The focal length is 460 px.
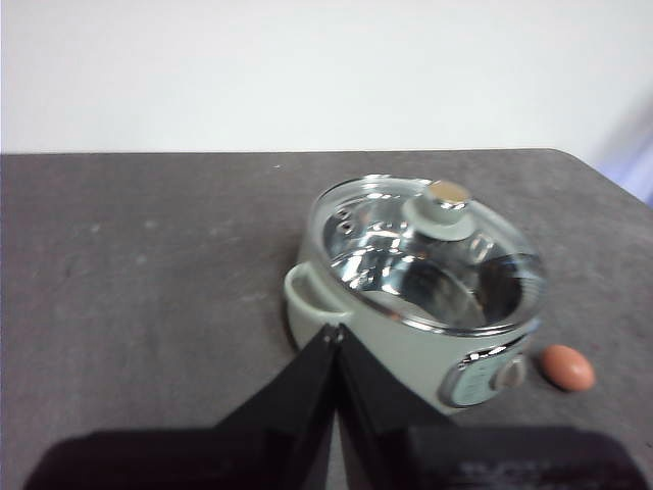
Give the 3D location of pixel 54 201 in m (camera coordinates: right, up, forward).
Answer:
(-0.363, 0.058, 0.606)

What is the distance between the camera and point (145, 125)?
72.0cm

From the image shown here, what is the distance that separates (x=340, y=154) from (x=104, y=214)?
0.429m

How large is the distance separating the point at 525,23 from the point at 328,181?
47.8cm

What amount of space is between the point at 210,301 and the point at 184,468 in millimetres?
488

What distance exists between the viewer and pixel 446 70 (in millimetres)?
869

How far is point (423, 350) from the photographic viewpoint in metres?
0.364

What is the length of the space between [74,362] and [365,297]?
28.0 centimetres

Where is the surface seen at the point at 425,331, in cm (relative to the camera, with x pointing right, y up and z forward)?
(7.0, -6.5, 35.5)

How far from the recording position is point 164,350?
0.460 m

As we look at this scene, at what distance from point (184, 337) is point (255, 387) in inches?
3.68

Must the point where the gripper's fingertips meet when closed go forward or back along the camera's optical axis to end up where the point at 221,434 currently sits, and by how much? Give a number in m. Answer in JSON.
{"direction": "back", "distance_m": 0.076}

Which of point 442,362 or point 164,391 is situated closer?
point 442,362

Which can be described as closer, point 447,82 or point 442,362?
point 442,362

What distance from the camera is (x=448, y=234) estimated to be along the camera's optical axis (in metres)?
0.407

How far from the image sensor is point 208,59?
2.264ft

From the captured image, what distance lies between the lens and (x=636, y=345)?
1.988ft

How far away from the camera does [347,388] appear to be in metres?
0.096

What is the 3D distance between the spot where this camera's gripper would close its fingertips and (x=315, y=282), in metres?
0.269

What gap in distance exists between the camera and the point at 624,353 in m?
0.589

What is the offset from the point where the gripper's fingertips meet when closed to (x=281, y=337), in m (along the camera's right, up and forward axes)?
(-0.057, -0.072, 0.368)

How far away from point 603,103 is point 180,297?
104.9cm

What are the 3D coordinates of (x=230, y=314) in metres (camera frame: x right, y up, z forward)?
(-0.115, -0.076, 0.512)

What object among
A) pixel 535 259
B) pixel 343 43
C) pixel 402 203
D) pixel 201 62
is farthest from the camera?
pixel 343 43

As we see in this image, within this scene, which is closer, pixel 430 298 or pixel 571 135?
pixel 430 298

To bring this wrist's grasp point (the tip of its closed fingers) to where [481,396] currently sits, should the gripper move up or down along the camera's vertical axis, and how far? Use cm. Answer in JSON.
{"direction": "down", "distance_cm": 10.4}

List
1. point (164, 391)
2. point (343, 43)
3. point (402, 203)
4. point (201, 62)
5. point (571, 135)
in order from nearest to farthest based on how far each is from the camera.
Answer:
point (164, 391) → point (402, 203) → point (201, 62) → point (343, 43) → point (571, 135)
